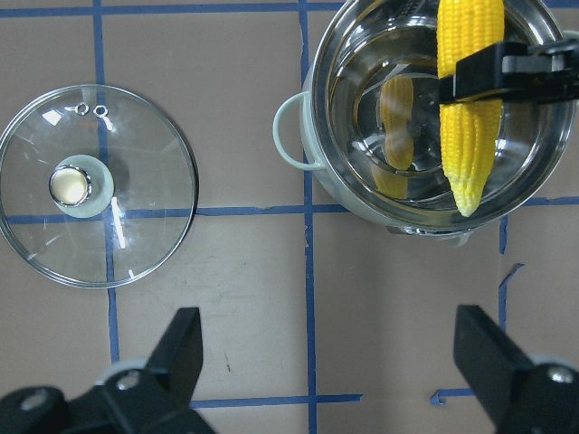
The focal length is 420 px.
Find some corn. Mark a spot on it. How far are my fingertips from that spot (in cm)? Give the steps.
Where the fingertips would meet: at (327, 318), depth ≈ 15.9 cm
Corn: at (396, 94), depth ≈ 43.1 cm
Ahead = object depth - fingertip depth = 43.1 - 15.9 = 27.2 cm
Right of the fingertips ≈ 9.0 cm
Down from the fingertips ≈ -16.2 cm
Distance = sqrt(ahead^2 + right^2 + down^2) = sqrt(27.2^2 + 9.0^2 + (-16.2)^2) = 32.9 cm
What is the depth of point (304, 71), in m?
0.494
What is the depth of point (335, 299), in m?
0.512
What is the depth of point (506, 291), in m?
0.519
